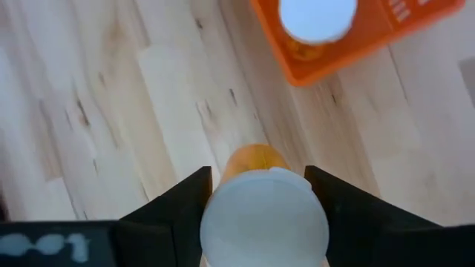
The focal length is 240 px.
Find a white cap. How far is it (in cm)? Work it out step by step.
Position in the image: (264, 222)
Endpoints: (202, 217), (325, 217)
Apparent span = 325 - 202 = 123 px
Actual span ≈ 4.1 cm
Distance from the camera = focal length · actual span / apparent span = 240 · 4.1 / 123 = 8.0 cm
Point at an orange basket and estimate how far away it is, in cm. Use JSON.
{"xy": [388, 18], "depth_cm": 19.8}
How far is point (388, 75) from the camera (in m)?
0.202
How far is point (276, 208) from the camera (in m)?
0.081
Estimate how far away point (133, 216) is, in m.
0.063
